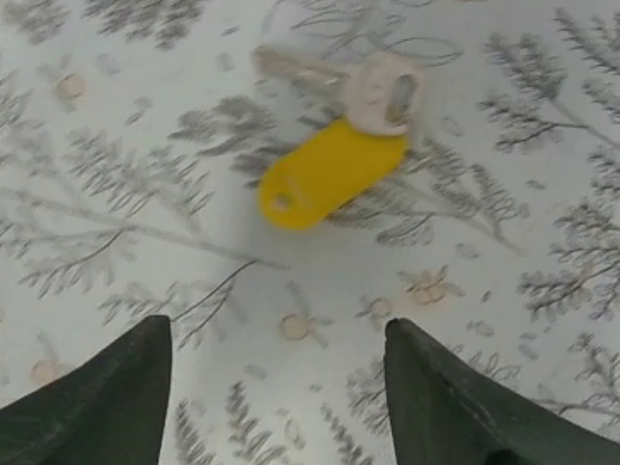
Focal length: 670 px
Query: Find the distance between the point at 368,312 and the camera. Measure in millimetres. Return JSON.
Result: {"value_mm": 203}
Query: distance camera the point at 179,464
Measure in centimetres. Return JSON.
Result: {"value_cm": 21.3}
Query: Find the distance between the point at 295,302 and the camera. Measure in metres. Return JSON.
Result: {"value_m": 0.206}
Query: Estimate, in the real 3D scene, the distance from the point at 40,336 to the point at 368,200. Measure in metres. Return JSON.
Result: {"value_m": 0.118}
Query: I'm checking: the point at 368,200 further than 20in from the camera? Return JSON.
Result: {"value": false}
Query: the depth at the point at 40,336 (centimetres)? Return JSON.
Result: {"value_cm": 21.9}
